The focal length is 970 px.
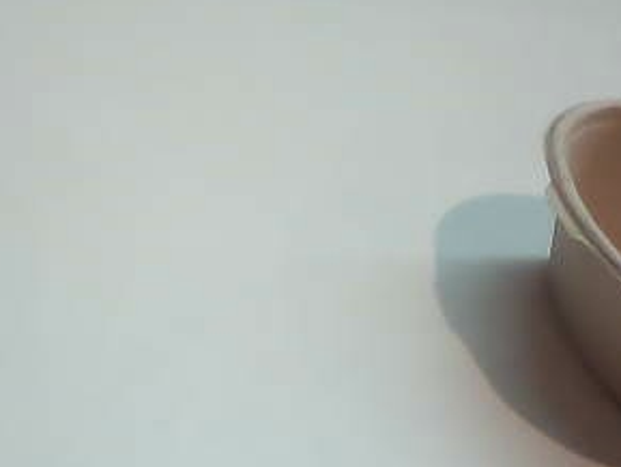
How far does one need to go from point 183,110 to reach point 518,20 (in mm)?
190

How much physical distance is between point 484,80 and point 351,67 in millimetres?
57

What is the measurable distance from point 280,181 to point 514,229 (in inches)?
3.18

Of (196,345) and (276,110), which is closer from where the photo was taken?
(196,345)

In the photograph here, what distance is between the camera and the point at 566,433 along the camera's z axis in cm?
27.7

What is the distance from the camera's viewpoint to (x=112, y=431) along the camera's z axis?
0.242 m

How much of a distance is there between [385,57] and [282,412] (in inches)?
7.97

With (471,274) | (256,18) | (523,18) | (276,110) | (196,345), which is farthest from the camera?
(523,18)

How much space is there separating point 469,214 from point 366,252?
1.86 inches

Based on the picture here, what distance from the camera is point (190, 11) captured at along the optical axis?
41.1 cm

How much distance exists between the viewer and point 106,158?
1.062ft

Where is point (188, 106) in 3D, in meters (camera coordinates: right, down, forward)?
(-0.045, -0.047, 0.357)

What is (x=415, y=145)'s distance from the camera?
37.0 centimetres

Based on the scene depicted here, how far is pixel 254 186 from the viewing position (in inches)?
13.01

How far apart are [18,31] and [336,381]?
0.648 feet

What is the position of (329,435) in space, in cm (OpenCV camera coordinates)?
(0.5, 5.2, 25.7)

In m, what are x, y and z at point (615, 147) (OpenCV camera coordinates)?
(0.095, -0.027, 0.321)

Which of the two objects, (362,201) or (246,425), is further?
(362,201)

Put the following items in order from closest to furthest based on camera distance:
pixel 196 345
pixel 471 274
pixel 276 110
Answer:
pixel 196 345, pixel 471 274, pixel 276 110

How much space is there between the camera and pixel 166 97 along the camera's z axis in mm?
359

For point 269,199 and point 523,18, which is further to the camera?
point 523,18

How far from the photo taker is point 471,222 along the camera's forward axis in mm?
341

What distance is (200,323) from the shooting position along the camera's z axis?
277 mm
